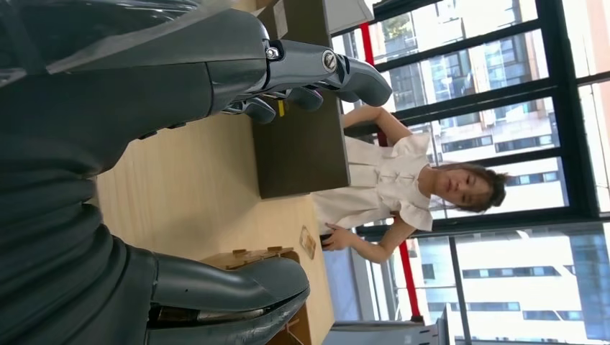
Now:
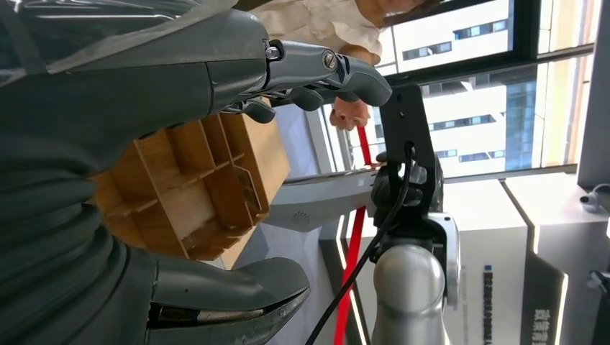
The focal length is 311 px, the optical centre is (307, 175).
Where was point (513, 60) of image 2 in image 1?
[573, 215]
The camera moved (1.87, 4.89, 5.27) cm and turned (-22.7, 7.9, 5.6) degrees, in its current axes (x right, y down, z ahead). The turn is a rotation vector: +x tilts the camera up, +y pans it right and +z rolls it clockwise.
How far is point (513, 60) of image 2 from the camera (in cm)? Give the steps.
In image 1: (573, 215)
Lens distortion: small
With the camera's turn undone = (573, 215) rotated by (22.7, -7.9, -5.6) degrees = (512, 69)
Parallax in y = 69 - 60 = 9 px, too small to triangulate
Estimated depth ~ 231.3 cm
